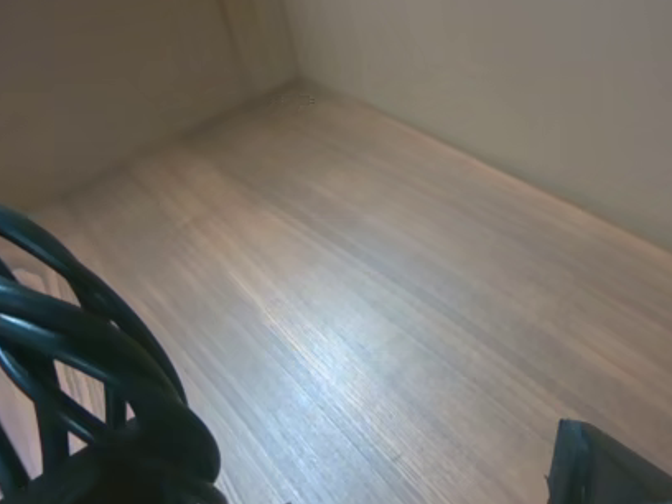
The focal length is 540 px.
From the camera, how far is point [373, 290] in metres? -> 0.62 meters.
From the camera, how far is point [9, 307] in metres? -> 0.09 meters.
From the camera, how far is point [320, 381] in metres? -> 0.55 meters.
From the camera, how far is point [458, 391] in metres? -> 0.51 meters.
